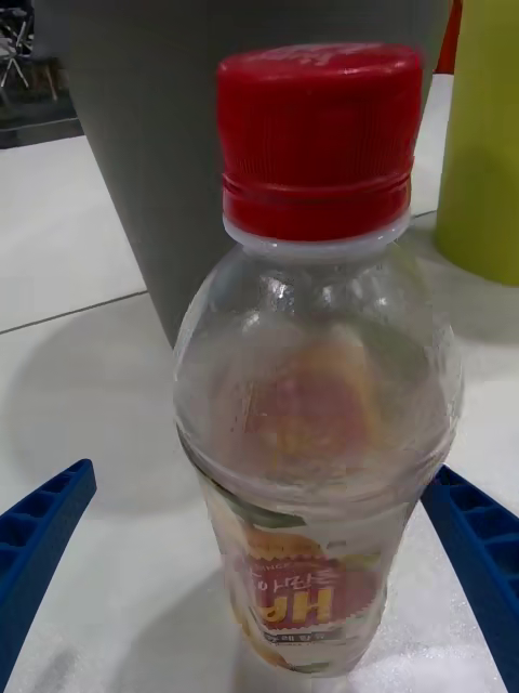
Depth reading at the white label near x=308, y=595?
11.6 centimetres

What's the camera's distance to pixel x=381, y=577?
12.2 centimetres

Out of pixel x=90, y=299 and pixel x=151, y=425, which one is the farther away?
pixel x=90, y=299

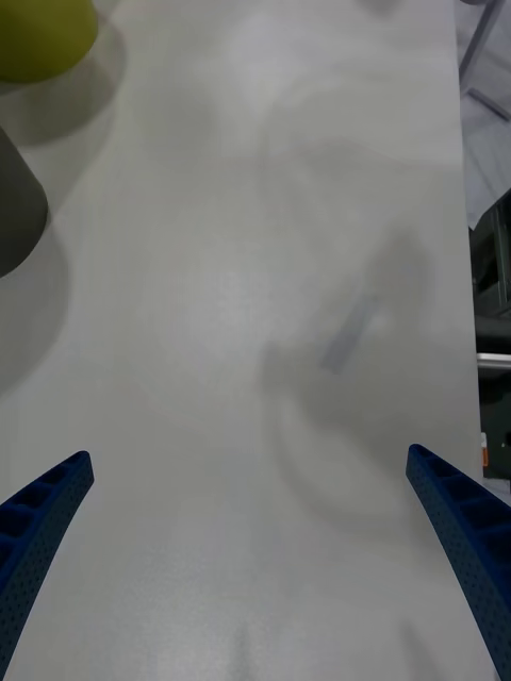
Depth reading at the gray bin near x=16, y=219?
40.0 centimetres

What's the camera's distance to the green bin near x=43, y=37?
45.8 centimetres

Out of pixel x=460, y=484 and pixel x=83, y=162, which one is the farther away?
pixel x=83, y=162

